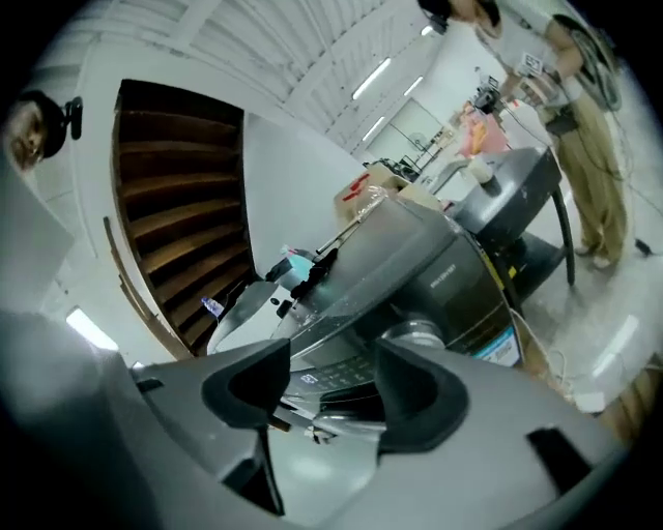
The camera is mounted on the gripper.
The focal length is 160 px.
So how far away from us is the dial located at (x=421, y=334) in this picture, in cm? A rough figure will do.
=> 13 cm
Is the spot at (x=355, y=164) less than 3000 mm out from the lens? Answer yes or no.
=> yes
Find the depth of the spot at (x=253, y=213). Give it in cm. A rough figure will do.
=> 167 cm
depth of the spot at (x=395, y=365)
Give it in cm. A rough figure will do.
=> 7 cm
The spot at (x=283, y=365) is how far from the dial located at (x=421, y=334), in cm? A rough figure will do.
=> 12 cm
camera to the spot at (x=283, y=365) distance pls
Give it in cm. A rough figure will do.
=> 8 cm
